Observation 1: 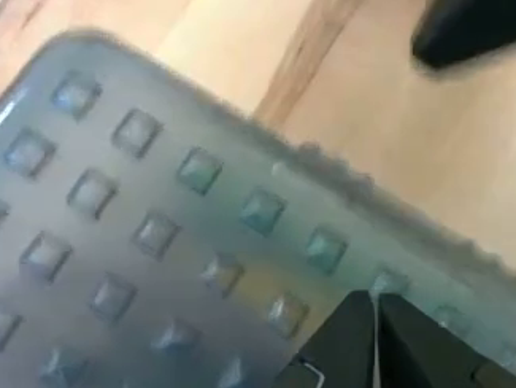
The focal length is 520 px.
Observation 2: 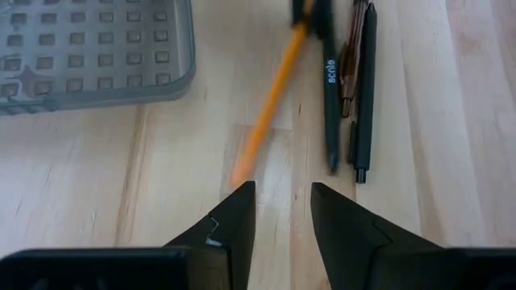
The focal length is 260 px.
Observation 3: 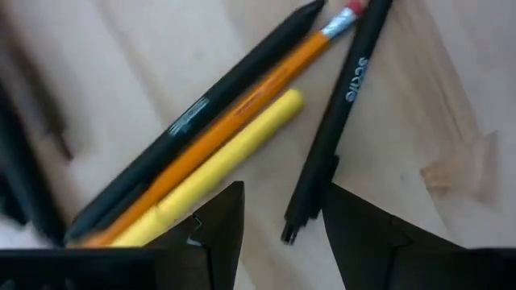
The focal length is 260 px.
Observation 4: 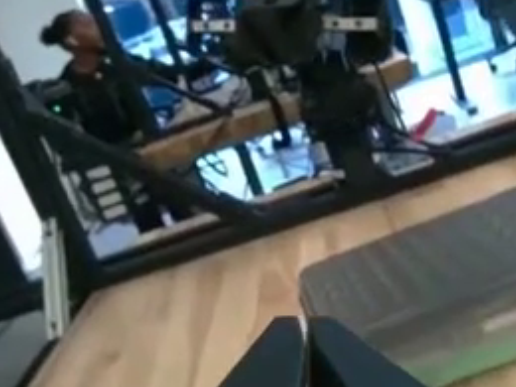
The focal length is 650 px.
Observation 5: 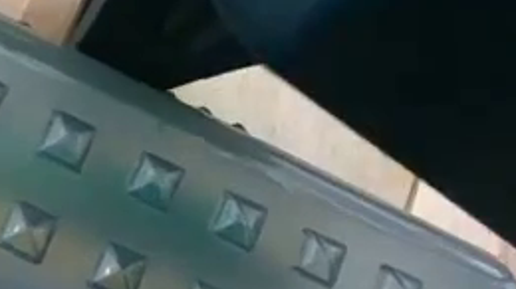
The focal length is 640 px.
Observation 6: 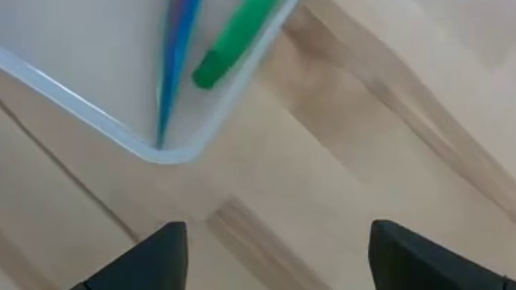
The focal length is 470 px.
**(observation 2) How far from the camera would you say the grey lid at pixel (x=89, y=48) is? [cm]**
The depth of the grey lid at pixel (x=89, y=48) is 16.5 centimetres.

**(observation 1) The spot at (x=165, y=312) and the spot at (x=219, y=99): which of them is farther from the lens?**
Of the spot at (x=165, y=312) and the spot at (x=219, y=99), the camera is farther from the spot at (x=219, y=99).

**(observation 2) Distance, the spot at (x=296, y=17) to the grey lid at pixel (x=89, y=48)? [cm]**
From the spot at (x=296, y=17) to the grey lid at pixel (x=89, y=48) it is 14.5 centimetres.

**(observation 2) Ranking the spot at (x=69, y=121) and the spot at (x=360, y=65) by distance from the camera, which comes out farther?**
Comparing how far the spot at (x=69, y=121) and the spot at (x=360, y=65) are from the camera, the farther is the spot at (x=360, y=65).

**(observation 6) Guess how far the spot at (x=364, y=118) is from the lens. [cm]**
From the lens, the spot at (x=364, y=118) is about 22.2 centimetres away.

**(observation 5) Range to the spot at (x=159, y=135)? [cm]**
The spot at (x=159, y=135) has a depth from the camera of 12.4 centimetres.

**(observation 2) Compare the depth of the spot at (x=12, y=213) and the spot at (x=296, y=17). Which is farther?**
Comparing the spot at (x=296, y=17) and the spot at (x=12, y=213), the more distant object is the spot at (x=296, y=17).

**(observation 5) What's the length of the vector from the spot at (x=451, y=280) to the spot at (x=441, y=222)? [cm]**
As the crow flies, the spot at (x=451, y=280) to the spot at (x=441, y=222) is 6.8 centimetres.

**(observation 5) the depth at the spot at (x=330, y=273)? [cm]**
The camera is separated from the spot at (x=330, y=273) by 12.8 centimetres.

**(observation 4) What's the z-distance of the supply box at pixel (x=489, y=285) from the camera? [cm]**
The supply box at pixel (x=489, y=285) lies at roughly 37.2 centimetres from the camera.

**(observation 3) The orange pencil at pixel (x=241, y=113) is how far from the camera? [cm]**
From the lens, the orange pencil at pixel (x=241, y=113) is about 11.1 centimetres away.

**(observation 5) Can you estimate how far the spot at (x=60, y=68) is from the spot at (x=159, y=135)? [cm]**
Straight-line distance, the spot at (x=159, y=135) to the spot at (x=60, y=68): 2.3 centimetres.

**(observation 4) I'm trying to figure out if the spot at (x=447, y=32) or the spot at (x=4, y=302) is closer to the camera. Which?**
Comparing how far the spot at (x=447, y=32) and the spot at (x=4, y=302) are from the camera, the nearer is the spot at (x=4, y=302).

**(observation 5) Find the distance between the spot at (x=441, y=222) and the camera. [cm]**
Along the camera's viewing axis, the spot at (x=441, y=222) is 20.6 centimetres out.

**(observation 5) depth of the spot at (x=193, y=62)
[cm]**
From the lens, the spot at (x=193, y=62) is about 13.8 centimetres away.

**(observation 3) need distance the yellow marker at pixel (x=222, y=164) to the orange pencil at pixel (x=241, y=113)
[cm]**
Between the yellow marker at pixel (x=222, y=164) and the orange pencil at pixel (x=241, y=113), the distance is 2.3 centimetres.

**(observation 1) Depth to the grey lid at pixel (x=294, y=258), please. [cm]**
The grey lid at pixel (x=294, y=258) sits 11.6 centimetres from the camera.

